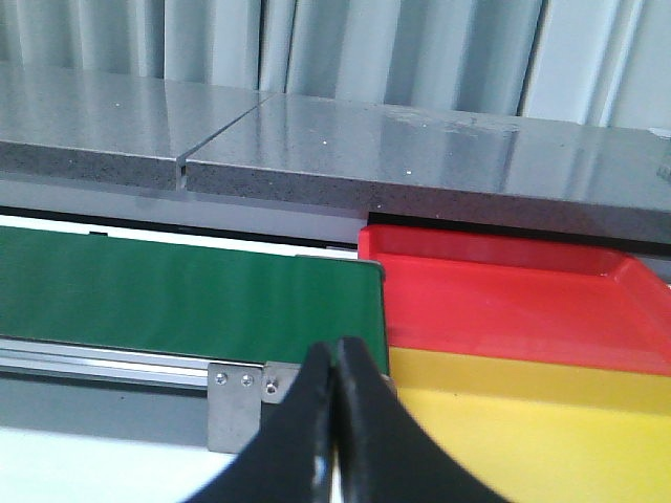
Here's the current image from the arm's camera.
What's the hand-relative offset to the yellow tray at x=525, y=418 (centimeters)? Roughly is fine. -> 14 centimetres to the right; 19 centimetres down; 22 centimetres forward
